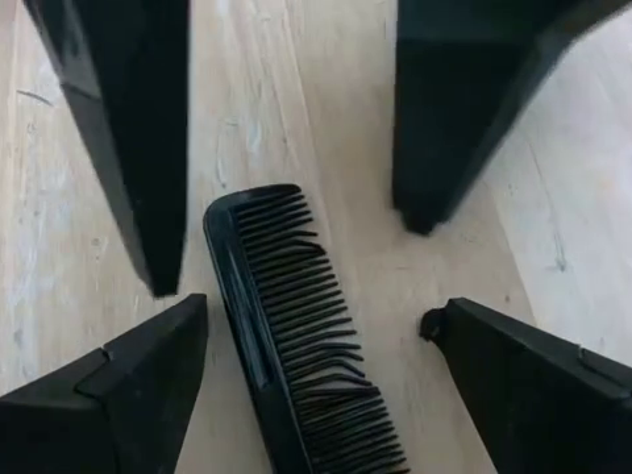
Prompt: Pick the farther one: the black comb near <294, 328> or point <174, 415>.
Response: black comb near <294, 328>

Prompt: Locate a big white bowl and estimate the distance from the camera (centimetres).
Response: No big white bowl visible.

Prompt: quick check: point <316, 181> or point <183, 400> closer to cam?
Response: point <183, 400>

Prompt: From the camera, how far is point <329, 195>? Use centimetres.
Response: 12.2

